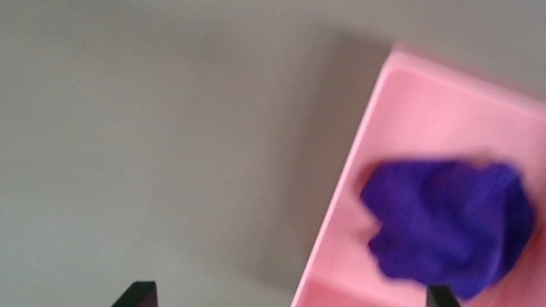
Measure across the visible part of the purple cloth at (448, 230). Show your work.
True span ≈ 15.8 cm
Endpoints: (380, 230), (532, 230)
Span in pixels = 532 − 380 = 152 px
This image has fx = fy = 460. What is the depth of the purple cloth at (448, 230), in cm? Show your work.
Depth = focal length × true span / span in pixels = 460 × 15.8 / 152 = 47.8 cm
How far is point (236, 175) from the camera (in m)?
0.509
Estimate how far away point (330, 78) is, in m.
0.454
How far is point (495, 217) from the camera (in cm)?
44.7
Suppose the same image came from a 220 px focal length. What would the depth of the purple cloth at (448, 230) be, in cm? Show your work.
Depth = focal length × true span / span in pixels = 220 × 15.8 / 152 = 22.9 cm
